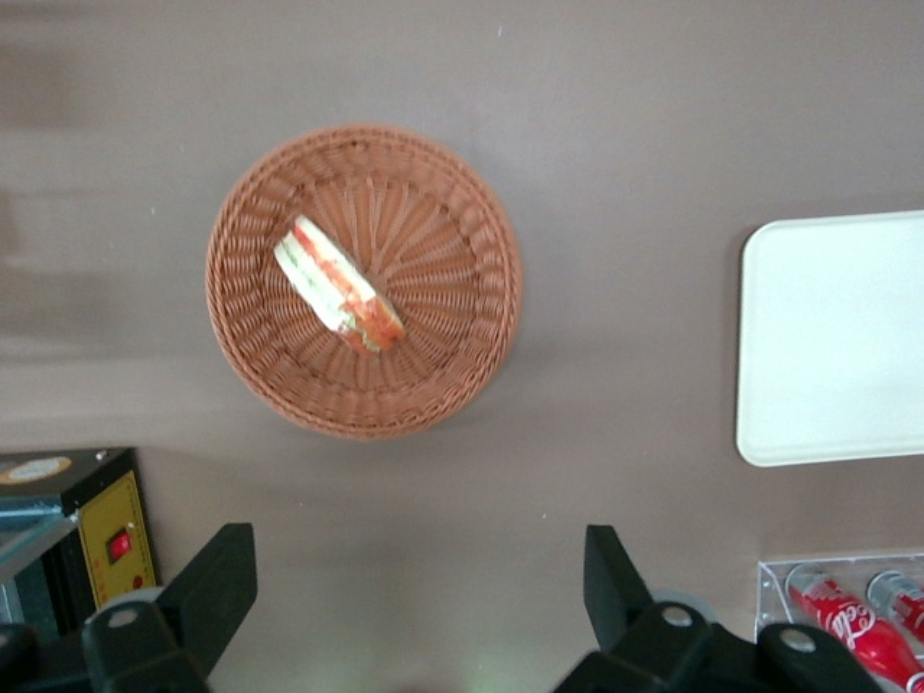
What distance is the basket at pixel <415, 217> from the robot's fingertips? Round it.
44 centimetres
